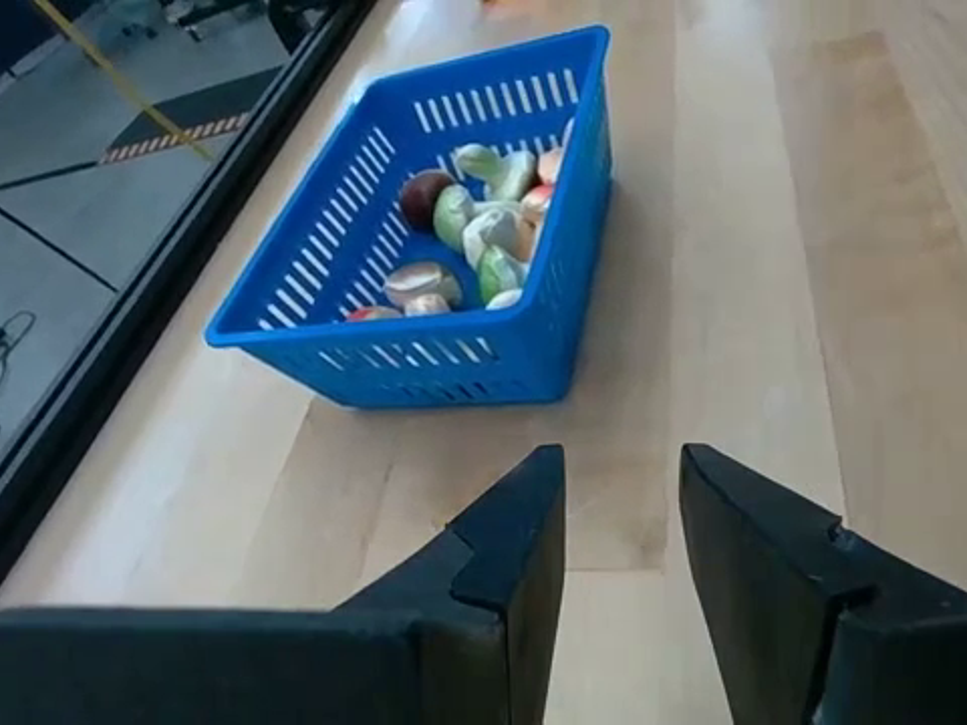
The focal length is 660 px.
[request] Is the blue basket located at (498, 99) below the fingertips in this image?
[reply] no
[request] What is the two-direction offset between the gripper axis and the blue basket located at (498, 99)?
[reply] left 41 millimetres, up 68 millimetres
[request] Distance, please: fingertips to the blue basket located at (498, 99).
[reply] 217 millimetres
